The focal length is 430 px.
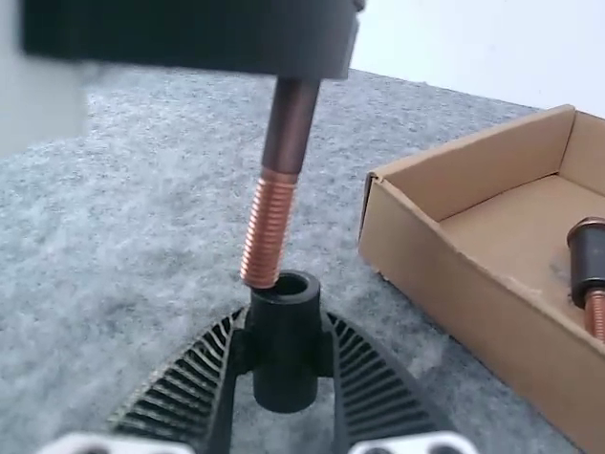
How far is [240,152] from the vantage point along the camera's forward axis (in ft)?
0.908

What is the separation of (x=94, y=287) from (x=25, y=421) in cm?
5.7

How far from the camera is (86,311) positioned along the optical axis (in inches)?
6.47

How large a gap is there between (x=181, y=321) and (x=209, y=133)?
0.564 feet

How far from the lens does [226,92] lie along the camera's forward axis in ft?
1.209

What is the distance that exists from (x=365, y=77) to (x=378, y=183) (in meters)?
0.282

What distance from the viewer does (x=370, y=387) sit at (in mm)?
89

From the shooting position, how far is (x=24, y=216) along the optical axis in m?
0.215

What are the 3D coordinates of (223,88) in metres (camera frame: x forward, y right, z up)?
(0.375, -0.068, 0.120)

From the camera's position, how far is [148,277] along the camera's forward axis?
18.0 centimetres

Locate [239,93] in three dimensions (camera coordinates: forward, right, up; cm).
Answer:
(36.7, -5.3, 11.3)

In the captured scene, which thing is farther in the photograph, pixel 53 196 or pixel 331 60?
pixel 53 196

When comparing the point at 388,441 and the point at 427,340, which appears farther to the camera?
the point at 427,340

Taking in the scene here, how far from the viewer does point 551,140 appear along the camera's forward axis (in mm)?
234

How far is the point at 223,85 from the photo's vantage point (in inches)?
15.06

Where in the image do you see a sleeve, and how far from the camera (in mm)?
(282, 365), 108 mm

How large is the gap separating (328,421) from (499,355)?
0.058 metres

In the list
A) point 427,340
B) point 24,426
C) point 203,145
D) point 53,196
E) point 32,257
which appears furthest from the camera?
point 203,145
